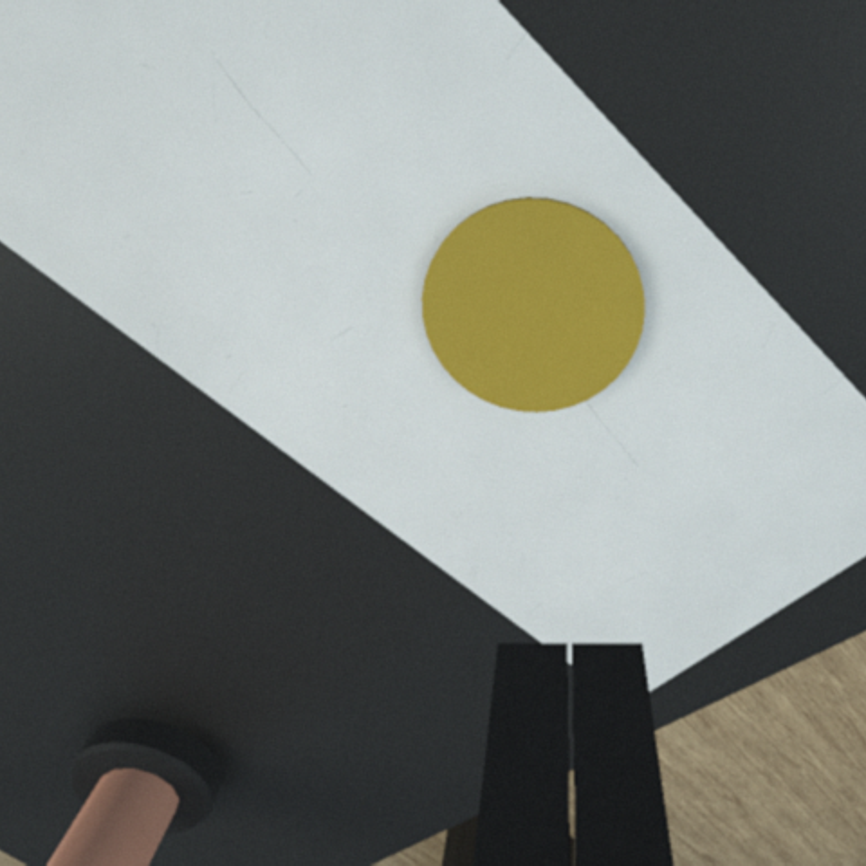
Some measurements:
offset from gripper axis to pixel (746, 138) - 3 in to the right; 3 in up
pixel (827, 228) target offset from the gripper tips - 4 in to the right; 2 in up; 8 in forward
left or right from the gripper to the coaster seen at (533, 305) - left
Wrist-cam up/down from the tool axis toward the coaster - up
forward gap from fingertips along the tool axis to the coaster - 8 in
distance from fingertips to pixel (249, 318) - 9 in
